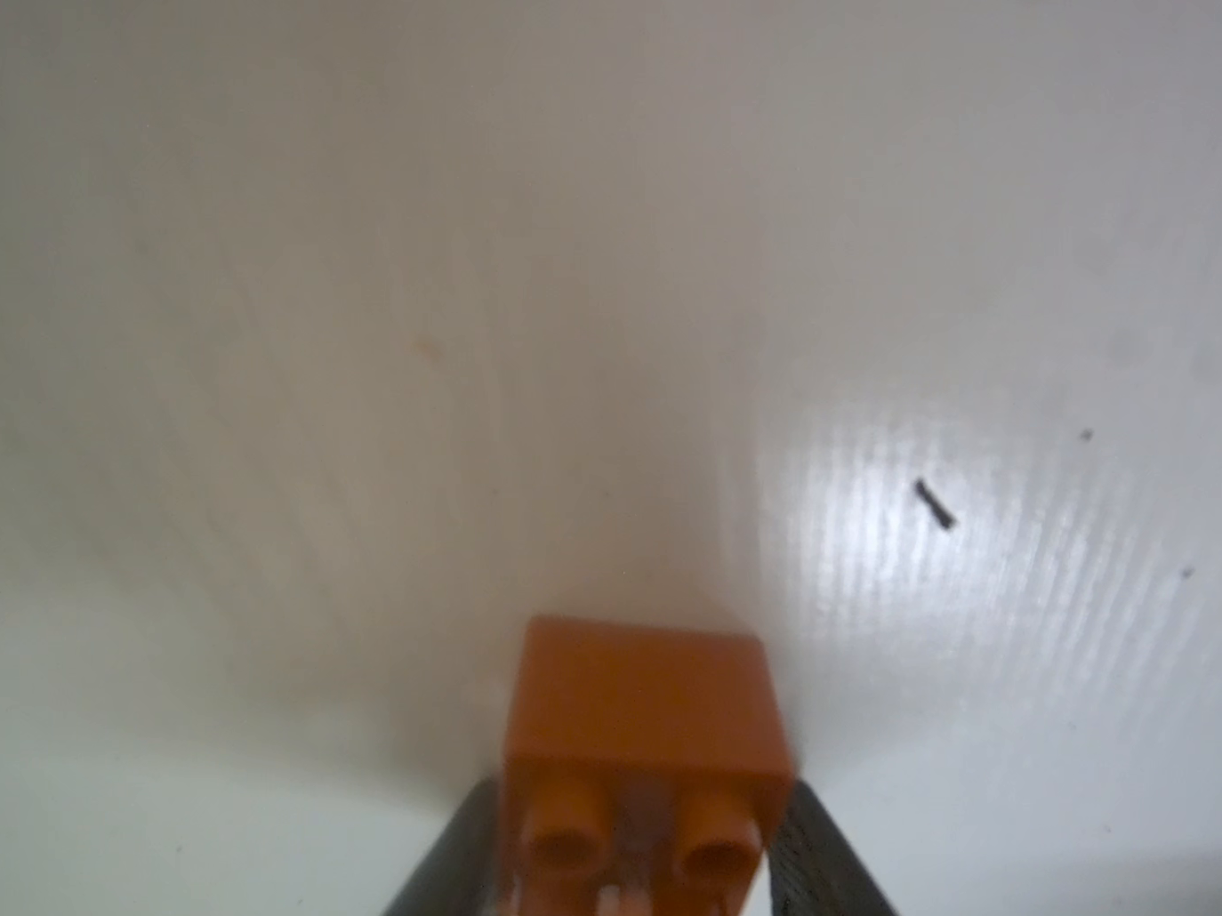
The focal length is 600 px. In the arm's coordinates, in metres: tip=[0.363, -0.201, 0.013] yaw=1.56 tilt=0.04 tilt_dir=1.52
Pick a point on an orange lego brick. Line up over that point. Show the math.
Orange lego brick: at (648, 763)
Spot straight below the gripper: (642, 812)
Gap right in the image: about 0.001 m
Gap up in the image: about 0.033 m
Image right, in the arm's axes = (cos(yaw), sin(yaw)) = (cos(1.56), sin(1.56)) = (0.011, 1.000)
Image up, in the arm's axes = (-sin(yaw), cos(yaw)) = (-1.000, 0.011)
Move = gap right * image right + gap up * image up = 0.001 * (0.011, 1.000) + 0.033 * (-1.000, 0.011) = (-0.033, 0.001) m
Goal = tip + move = (0.363, -0.201) + (-0.033, 0.001) = (0.330, -0.200) m
Length of the move = sqrt((-0.033)^2 + 0.001^2) = 0.033 m
Lined up already (within 0.02 m)? 0.033 >= 0.02, so no
